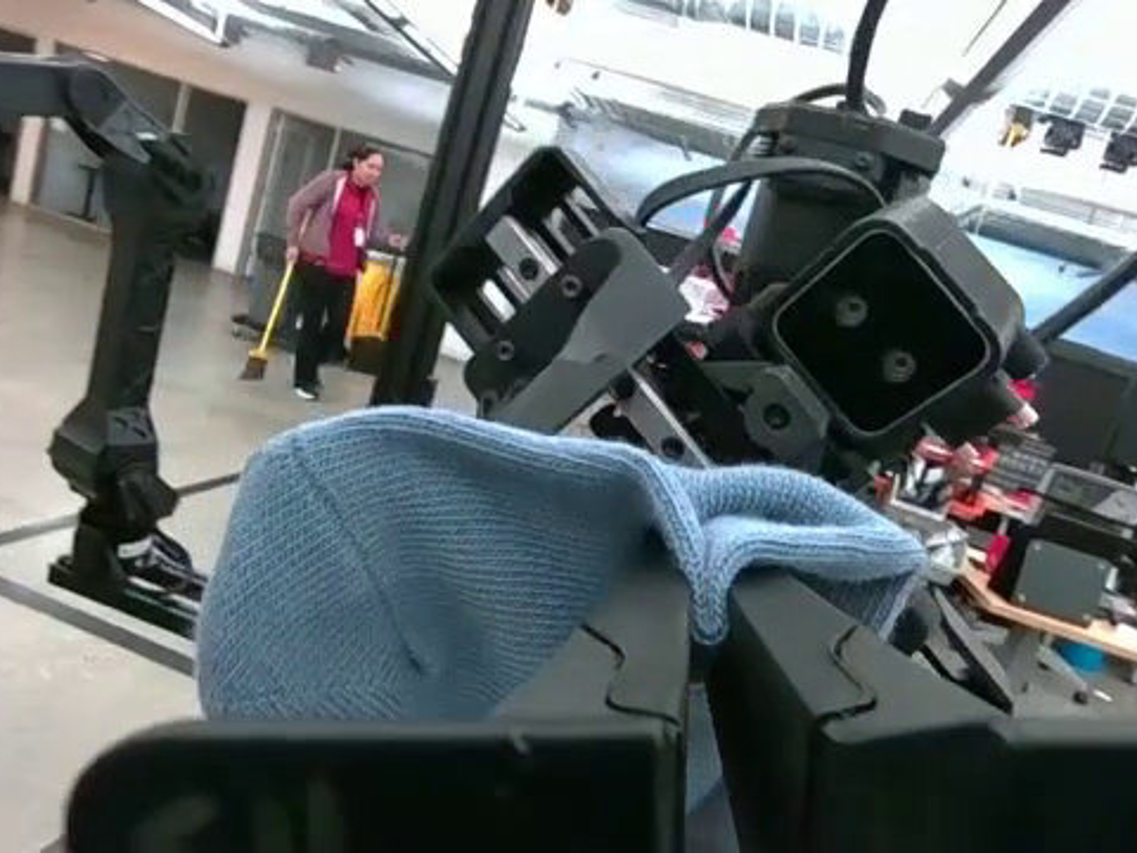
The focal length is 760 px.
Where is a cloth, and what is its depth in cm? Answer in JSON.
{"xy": [437, 531], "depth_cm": 11.1}
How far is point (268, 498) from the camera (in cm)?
11.0
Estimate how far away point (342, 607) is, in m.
0.111
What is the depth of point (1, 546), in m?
2.684
